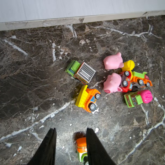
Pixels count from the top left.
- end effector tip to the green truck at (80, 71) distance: 4.0 inches.
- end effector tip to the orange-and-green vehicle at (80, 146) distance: 4.0 inches.
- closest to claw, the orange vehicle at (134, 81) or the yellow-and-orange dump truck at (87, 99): The yellow-and-orange dump truck.
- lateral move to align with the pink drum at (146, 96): 6.5 inches right.
